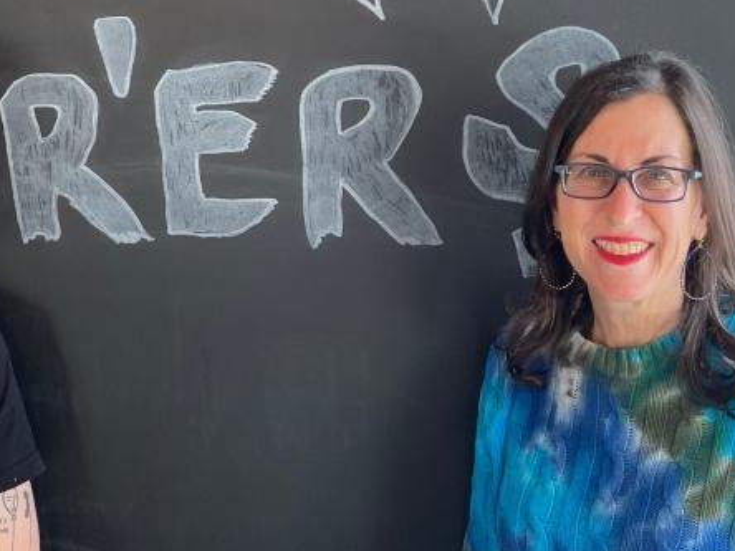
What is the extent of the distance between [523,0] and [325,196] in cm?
41

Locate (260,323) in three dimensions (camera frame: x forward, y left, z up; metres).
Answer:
(1.66, 0.16, -0.07)

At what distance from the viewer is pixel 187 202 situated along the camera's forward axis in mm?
1624

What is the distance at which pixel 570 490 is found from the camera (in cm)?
142

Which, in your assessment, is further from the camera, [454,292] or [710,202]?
[454,292]

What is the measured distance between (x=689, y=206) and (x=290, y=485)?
2.38ft

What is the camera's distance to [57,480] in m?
1.65

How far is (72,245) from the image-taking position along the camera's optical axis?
63.6 inches

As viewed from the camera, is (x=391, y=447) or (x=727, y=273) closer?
(x=727, y=273)

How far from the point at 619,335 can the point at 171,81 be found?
2.42 ft

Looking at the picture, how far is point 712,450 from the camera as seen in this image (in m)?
1.36

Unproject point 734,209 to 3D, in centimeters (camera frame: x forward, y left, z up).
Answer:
(141, -46, 8)

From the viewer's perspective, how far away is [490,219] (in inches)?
65.8

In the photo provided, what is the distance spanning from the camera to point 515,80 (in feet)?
5.42

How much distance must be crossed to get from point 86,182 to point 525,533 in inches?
31.8

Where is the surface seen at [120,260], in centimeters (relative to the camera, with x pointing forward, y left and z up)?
(163, 38, 2)

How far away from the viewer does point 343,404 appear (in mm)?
1679

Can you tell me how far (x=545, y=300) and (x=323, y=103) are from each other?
437 mm

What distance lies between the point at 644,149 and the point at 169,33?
70cm

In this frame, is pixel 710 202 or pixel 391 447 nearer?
pixel 710 202

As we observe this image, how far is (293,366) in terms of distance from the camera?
1670 millimetres
